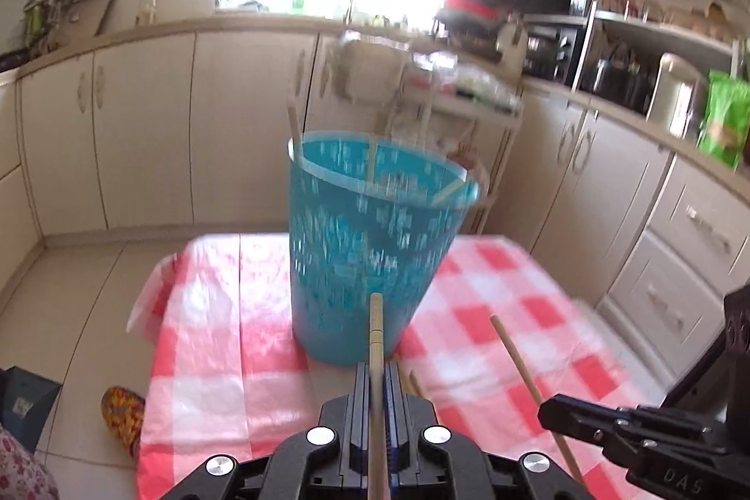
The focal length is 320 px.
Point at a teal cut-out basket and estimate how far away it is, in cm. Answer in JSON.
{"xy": [362, 236], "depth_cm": 17.8}
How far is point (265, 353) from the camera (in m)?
0.255
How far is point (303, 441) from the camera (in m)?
0.074
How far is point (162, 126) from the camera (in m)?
0.764
